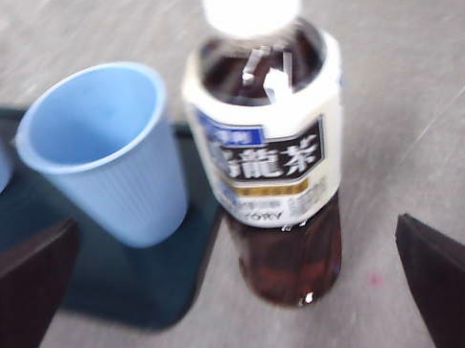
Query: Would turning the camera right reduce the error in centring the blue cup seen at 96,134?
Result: No
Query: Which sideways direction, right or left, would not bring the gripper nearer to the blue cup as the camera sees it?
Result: Right
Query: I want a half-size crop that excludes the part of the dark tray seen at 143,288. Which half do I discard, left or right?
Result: Left
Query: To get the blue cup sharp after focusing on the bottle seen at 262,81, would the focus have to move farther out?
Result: Yes
